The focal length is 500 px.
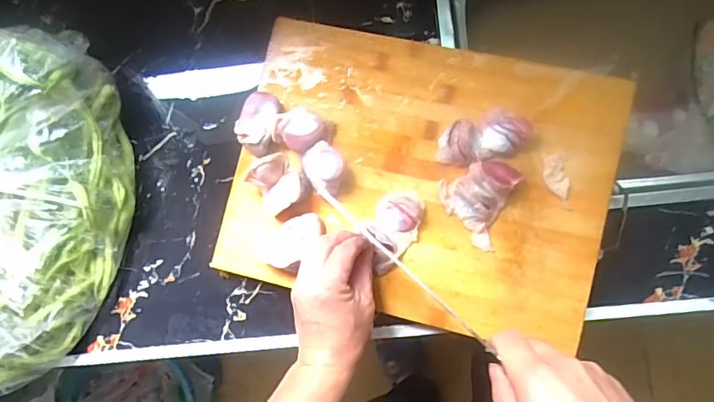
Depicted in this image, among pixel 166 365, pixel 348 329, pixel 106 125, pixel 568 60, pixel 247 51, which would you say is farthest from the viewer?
pixel 166 365

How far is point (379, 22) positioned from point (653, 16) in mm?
370

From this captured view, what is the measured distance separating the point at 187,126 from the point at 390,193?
23.2 cm

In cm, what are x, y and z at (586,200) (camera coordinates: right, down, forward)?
(22.0, -0.1, 48.3)

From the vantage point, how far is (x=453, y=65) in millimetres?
499

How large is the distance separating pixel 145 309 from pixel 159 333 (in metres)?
0.03

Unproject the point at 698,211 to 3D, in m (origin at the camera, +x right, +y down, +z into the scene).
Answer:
(0.341, 0.010, 0.505)

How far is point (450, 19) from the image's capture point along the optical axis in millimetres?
523

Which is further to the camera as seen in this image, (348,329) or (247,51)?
(247,51)

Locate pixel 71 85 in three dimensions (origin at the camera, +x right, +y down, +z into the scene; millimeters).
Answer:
(-264, -107, 456)

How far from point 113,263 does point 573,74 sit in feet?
1.65

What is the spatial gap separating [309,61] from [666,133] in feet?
1.48

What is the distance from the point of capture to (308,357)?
0.43m

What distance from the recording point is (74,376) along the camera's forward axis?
0.98 metres

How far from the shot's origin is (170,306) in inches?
21.15

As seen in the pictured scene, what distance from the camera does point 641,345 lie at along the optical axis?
1.21 m

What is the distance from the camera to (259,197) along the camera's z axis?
0.50m

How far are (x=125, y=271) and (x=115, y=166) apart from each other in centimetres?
12.6

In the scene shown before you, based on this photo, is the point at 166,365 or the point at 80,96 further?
the point at 166,365

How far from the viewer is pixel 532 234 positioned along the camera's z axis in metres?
0.49

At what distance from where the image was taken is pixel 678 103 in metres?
0.64

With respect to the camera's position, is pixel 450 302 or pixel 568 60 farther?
pixel 568 60

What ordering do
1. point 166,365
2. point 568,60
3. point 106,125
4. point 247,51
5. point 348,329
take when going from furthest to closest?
point 166,365 > point 568,60 > point 247,51 > point 106,125 > point 348,329
